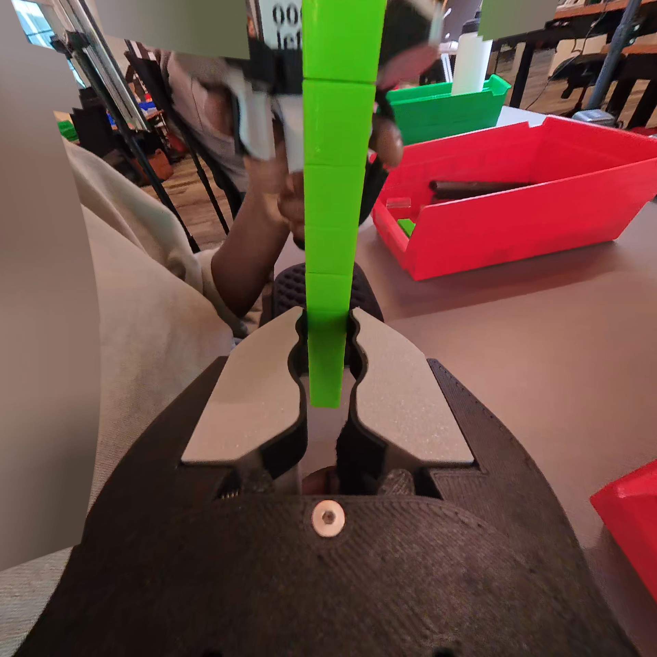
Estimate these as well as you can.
Question: What distance separates the spot at pixel (42, 18) from the camera? No need to be exact.
Answer: 336 cm

Question: Between the spot at pixel (640, 43) and the spot at pixel (232, 124), what's the distance? No need to be exact.
Answer: 242 cm

Question: Tell me: the spot at pixel (137, 266) or the spot at pixel (647, 19), which is nearer the camera?
Answer: The spot at pixel (137, 266)

